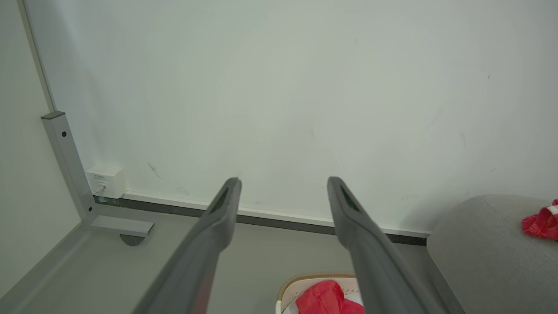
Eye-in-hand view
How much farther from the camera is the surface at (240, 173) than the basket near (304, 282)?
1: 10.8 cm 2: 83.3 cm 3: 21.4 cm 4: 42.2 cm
3
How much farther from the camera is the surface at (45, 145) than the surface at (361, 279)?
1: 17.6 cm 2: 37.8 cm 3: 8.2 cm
2
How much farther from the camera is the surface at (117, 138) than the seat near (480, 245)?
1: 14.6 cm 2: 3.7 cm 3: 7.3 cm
1
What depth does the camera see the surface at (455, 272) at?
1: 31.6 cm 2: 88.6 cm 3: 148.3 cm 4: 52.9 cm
4
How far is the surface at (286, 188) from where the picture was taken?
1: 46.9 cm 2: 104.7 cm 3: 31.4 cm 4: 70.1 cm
4
